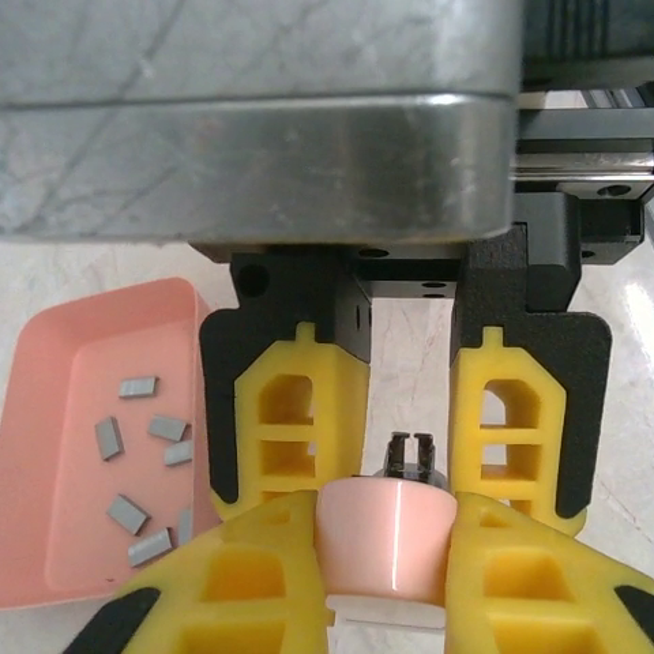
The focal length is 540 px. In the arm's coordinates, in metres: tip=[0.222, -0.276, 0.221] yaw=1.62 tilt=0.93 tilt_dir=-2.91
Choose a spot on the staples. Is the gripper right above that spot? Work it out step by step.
Staples: pixel (124, 514)
Spot straight below the gripper: (386, 531)
Offset right in the image ≈ -0.209 m
Offset up in the image ≈ 0.034 m
Image right, in the arm's axes = (cos(yaw), sin(yaw)) = (cos(1.62), sin(1.62)) = (-0.049, 0.999)
Image up, in the arm's axes = (-sin(yaw), cos(yaw)) = (-0.999, -0.049)
Move = offset right · image right + offset up · image up = -0.209 · (-0.049, 0.999) + 0.034 · (-0.999, -0.049) = (-0.024, -0.210) m
Target = tip + move = (0.222, -0.276) + (-0.024, -0.210) = (0.198, -0.486) m
Length of the move = √((-0.024)² + (-0.210)²) = 0.211 m
Lined up (within 0.02 m)? 0.211 ≥ 0.02, so no
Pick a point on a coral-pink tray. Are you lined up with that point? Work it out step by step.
Coral-pink tray: pixel (48, 409)
Spot straight below the gripper: (386, 531)
Offset right in the image ≈ -0.276 m
Offset up in the image ≈ 0.103 m
Image right, in the arm's axes = (cos(yaw), sin(yaw)) = (cos(1.62), sin(1.62)) = (-0.049, 0.999)
Image up, in the arm's axes = (-sin(yaw), cos(yaw)) = (-0.999, -0.049)
Move = offset right · image right + offset up · image up = -0.276 · (-0.049, 0.999) + 0.103 · (-0.999, -0.049) = (-0.089, -0.281) m
Target = tip + move = (0.222, -0.276) + (-0.089, -0.281) = (0.133, -0.557) m
Length of the move = √((-0.089)² + (-0.281)²) = 0.295 m
Lined up (within 0.02 m)? 0.295 ≥ 0.02, so no
